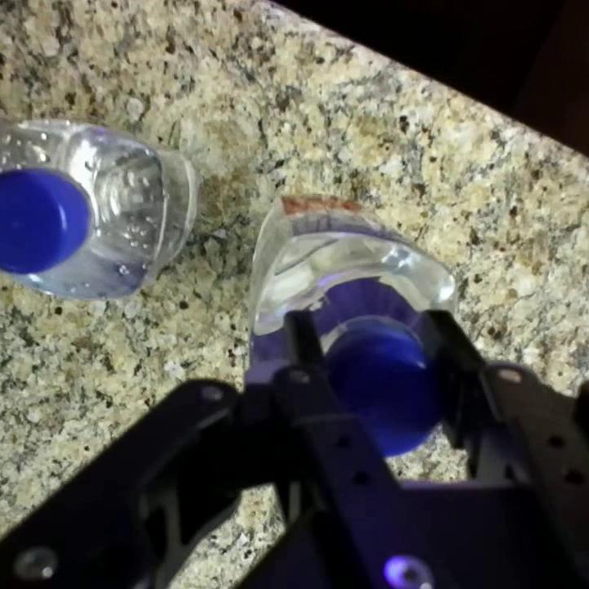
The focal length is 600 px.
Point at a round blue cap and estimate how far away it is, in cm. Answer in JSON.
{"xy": [379, 377], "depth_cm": 15.3}
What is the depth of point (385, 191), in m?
0.345
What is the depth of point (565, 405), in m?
0.123
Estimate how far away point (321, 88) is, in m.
0.334
